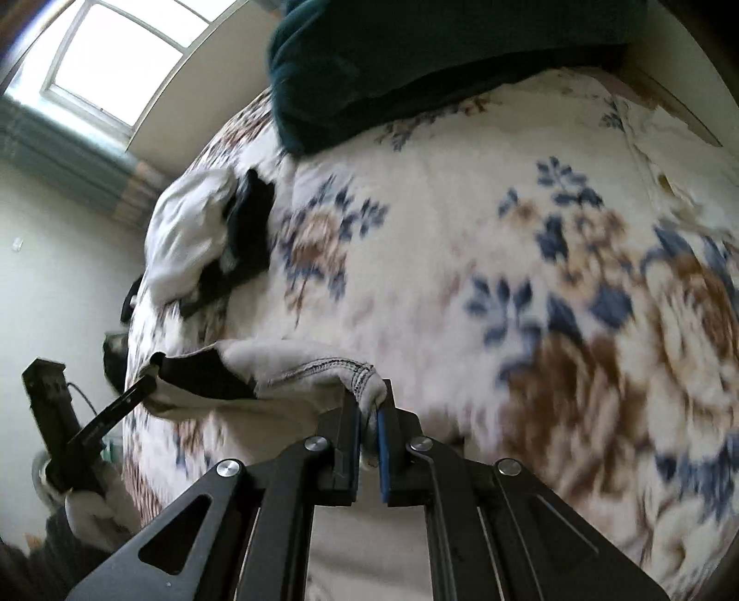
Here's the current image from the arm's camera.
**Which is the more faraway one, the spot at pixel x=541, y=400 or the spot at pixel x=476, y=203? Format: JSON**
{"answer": "spot at pixel x=476, y=203"}

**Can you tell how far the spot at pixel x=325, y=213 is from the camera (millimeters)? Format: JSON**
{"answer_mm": 434}

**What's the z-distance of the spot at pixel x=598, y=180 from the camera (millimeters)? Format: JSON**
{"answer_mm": 227}

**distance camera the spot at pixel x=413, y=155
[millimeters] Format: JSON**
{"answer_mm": 379}

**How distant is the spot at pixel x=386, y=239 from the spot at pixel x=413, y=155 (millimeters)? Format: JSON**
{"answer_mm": 152}

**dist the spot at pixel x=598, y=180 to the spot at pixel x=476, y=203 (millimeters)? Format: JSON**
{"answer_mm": 165}

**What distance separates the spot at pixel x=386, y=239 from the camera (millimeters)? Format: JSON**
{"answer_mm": 356}

